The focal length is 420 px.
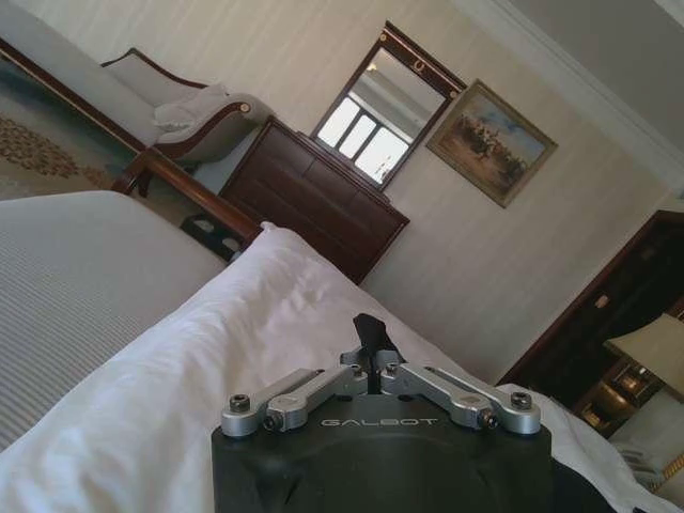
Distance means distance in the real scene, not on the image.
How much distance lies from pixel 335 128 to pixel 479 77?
45.15 inches

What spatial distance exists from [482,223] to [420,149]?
2.553 ft

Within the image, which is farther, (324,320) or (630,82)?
(630,82)

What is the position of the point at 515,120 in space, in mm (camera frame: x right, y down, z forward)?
(1308, -1082, 3202)

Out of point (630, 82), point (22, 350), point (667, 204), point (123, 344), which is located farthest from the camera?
point (667, 204)

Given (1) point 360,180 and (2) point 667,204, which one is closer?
(1) point 360,180

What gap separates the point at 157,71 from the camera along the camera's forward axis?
3.094 metres

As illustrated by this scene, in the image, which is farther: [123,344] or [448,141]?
[448,141]

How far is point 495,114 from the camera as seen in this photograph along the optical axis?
3196mm

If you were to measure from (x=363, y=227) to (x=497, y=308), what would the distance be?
56.33 inches

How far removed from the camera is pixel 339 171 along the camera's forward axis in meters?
2.862

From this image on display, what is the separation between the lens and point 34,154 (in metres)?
2.141

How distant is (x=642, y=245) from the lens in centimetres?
324.8

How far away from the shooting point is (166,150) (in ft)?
8.433

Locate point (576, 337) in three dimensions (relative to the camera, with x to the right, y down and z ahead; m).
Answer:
(1.882, 0.610, 3.394)

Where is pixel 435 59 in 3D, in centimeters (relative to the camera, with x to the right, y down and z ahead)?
(67.9, -150.7, 311.9)

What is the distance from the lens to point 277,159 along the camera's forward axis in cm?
284.9

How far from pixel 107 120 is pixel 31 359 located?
2.413 m

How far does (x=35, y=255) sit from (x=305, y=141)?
2.214 metres

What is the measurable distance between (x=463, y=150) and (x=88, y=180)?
255.2 cm

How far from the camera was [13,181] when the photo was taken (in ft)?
5.982

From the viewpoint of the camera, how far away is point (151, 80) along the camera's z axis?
3.065 m

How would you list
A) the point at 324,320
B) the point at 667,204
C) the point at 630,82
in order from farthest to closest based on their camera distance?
the point at 667,204, the point at 630,82, the point at 324,320
